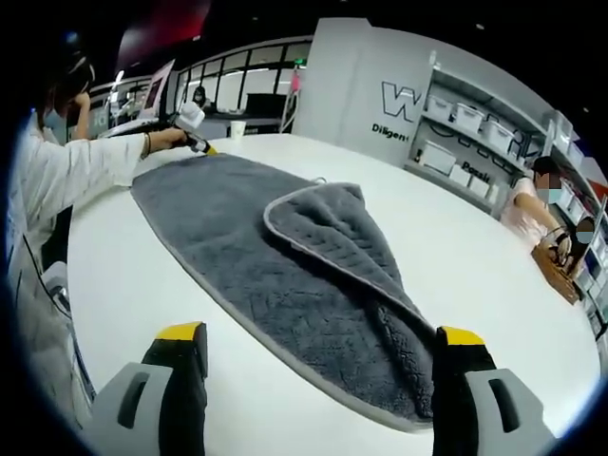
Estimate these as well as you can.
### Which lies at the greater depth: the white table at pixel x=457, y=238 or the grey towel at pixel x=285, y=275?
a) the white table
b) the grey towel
a

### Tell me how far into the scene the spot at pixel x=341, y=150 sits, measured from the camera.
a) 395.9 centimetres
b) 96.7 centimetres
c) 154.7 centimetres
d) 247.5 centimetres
b

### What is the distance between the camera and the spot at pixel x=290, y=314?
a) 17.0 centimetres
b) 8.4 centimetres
a

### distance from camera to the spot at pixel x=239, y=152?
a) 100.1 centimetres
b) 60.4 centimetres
b

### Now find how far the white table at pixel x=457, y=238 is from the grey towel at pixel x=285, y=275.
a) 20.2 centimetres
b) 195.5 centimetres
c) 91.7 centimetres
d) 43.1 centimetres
d

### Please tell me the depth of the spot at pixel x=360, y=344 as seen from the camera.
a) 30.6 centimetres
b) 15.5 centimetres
b

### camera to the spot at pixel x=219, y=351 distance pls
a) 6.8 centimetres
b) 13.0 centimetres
b

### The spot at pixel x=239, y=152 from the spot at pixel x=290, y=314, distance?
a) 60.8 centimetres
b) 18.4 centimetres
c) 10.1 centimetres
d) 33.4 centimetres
a

